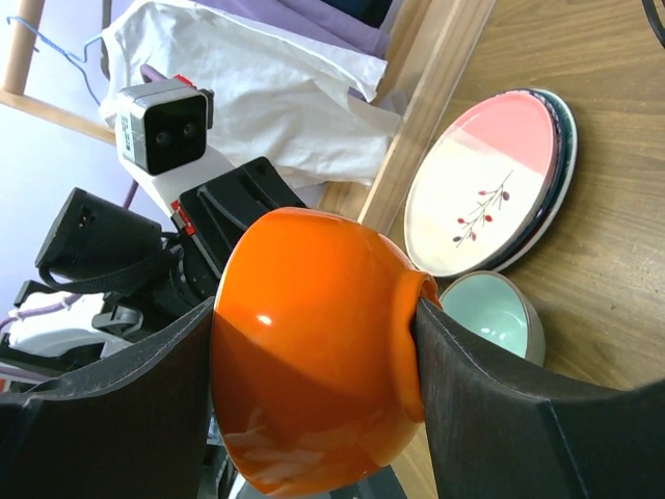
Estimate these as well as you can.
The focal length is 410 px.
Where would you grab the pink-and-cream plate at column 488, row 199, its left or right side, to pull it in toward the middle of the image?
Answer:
Left
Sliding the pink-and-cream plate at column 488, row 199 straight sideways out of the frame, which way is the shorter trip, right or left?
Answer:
Right
